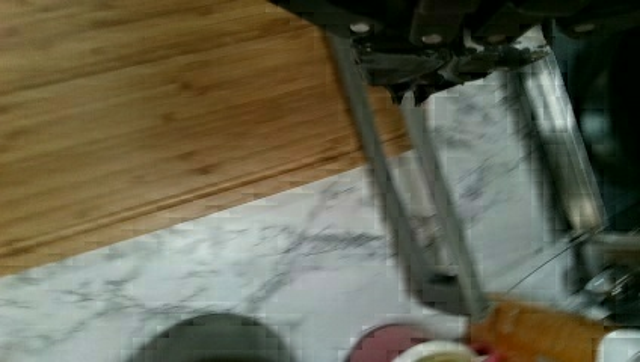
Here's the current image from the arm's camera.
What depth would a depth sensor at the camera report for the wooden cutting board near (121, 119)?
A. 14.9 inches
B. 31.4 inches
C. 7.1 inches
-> A
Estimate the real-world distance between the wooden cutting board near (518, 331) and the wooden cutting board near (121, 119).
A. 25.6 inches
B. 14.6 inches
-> B
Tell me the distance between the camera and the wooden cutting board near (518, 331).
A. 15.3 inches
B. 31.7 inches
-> A
